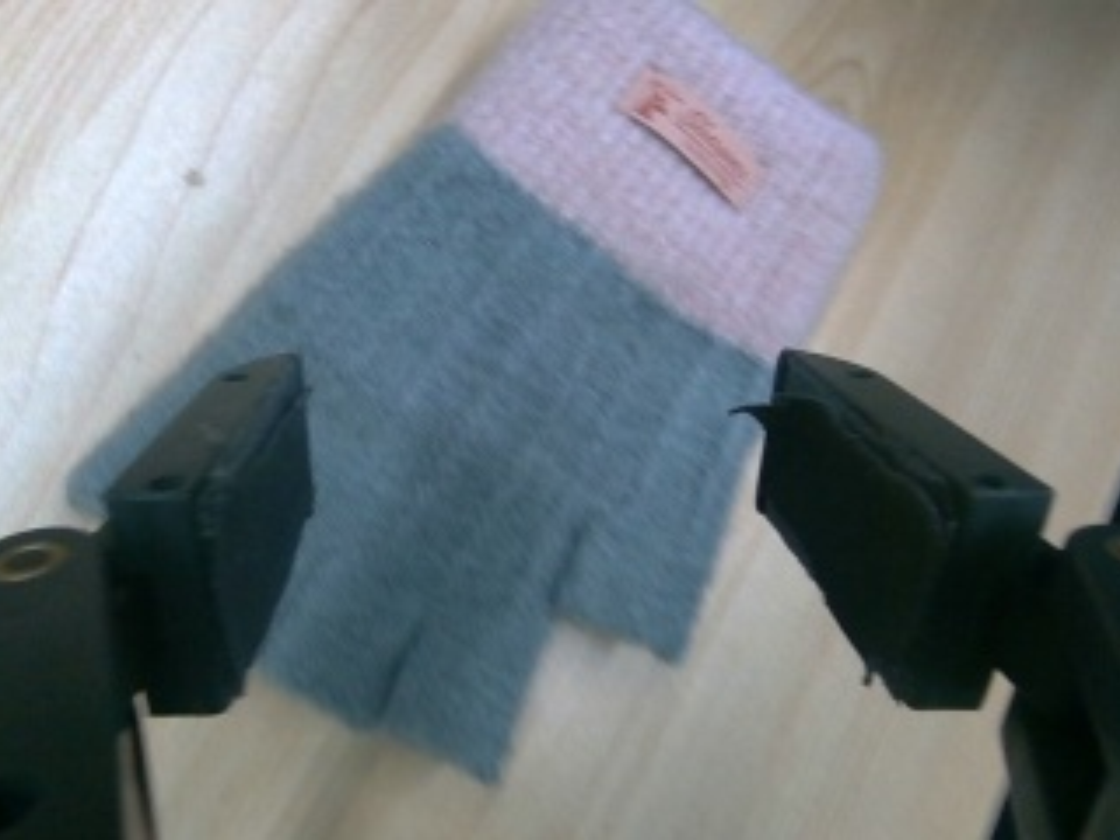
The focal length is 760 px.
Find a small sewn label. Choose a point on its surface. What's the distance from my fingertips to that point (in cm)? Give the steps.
Where the fingertips would meet: at (554, 433), depth ≈ 11.2 cm
Small sewn label: at (663, 106), depth ≈ 19.0 cm
Forward = object depth - fingertip depth = 19.0 - 11.2 = 7.8 cm
Right of the fingertips ≈ 3.4 cm
Down from the fingertips ≈ -8.1 cm
Total distance = √(forward² + right² + down²) = √(7.8² + 3.4² + (-8.1)²) = 11.7 cm
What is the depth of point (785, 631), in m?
0.176
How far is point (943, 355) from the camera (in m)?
0.196
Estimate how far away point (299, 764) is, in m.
0.151
